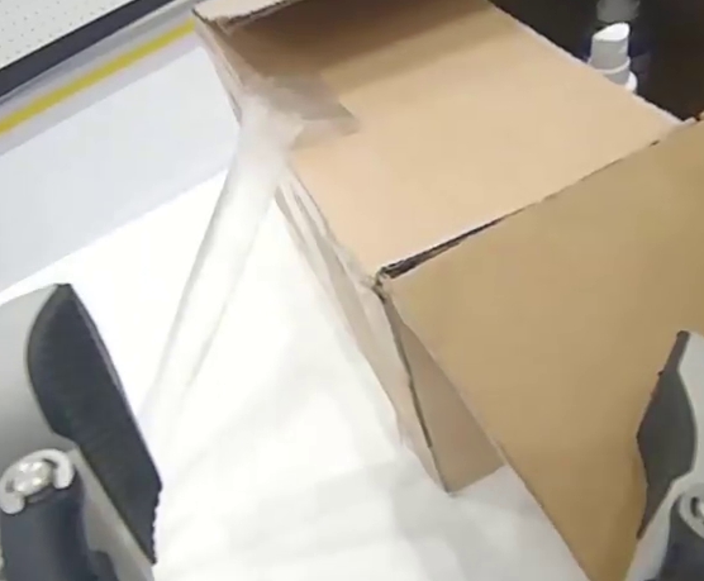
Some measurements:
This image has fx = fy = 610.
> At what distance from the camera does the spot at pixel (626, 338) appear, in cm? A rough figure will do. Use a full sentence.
The depth of the spot at pixel (626, 338) is 14 centimeters.
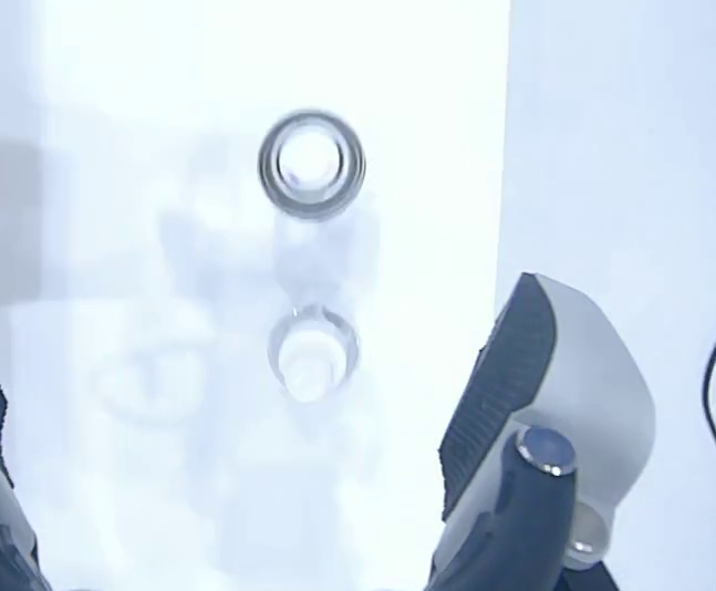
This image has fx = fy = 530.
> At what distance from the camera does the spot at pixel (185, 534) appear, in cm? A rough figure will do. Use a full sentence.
The depth of the spot at pixel (185, 534) is 34 centimeters.
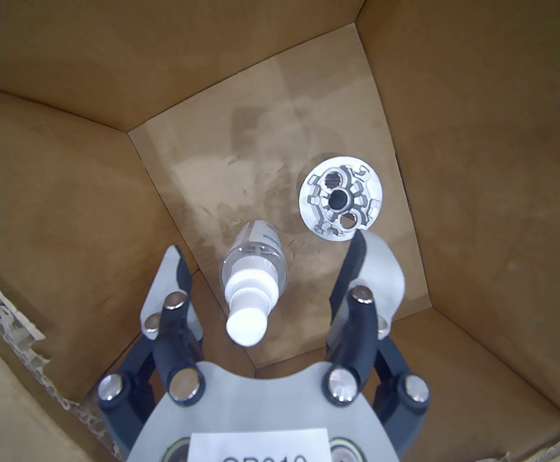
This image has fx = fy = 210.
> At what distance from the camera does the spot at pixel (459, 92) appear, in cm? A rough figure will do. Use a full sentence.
The depth of the spot at pixel (459, 92) is 10 centimeters.
